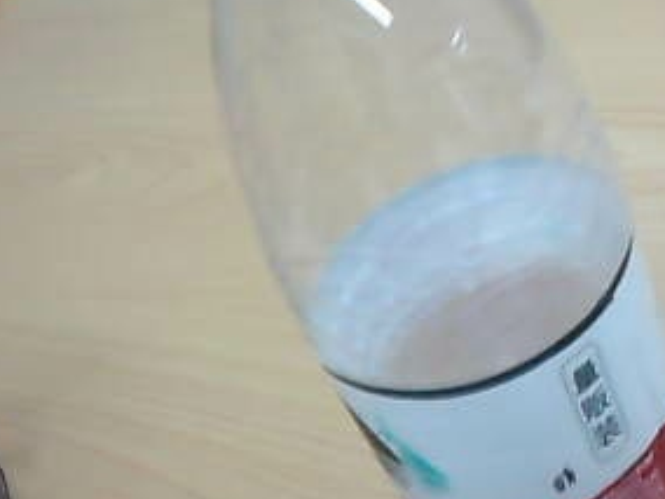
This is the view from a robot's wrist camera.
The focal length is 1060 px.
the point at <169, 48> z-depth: 0.736m
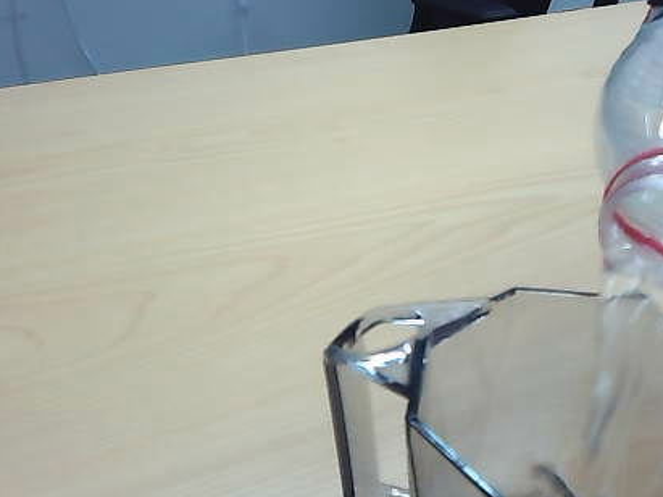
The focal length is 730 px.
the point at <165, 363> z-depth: 0.340m
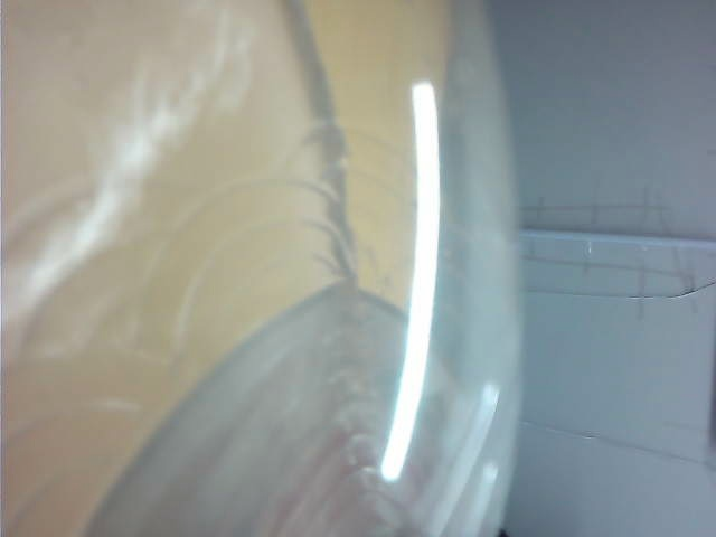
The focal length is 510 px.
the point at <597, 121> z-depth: 1.700m
